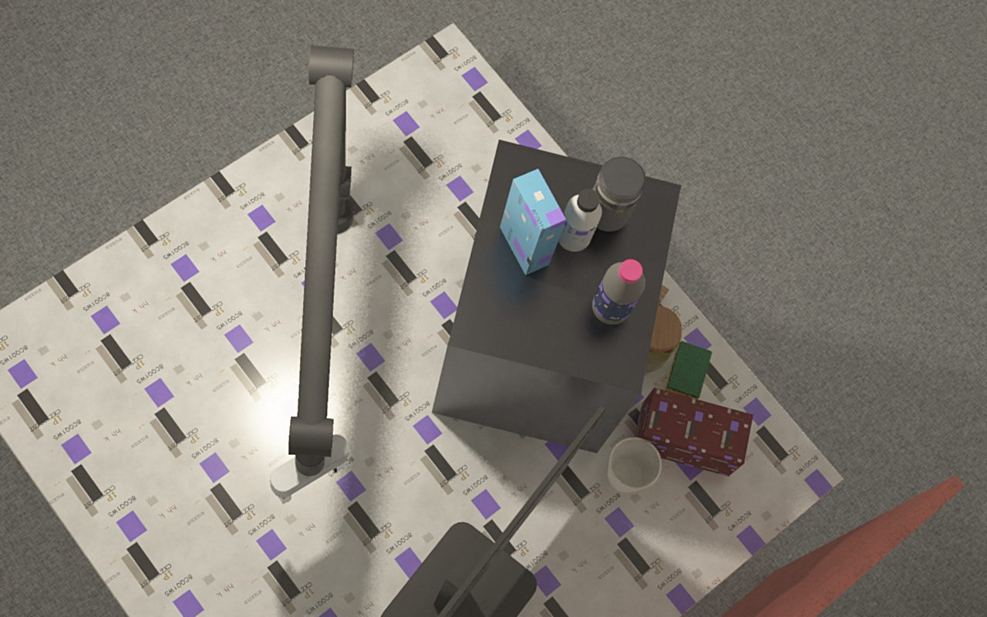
The camera's distance to the box located at (695, 431) comes out to 2.21m.
The range from the camera to the sponge located at (688, 370) is 2.31m.
The camera's distance to the bottle located at (618, 291) comes out to 1.87m.
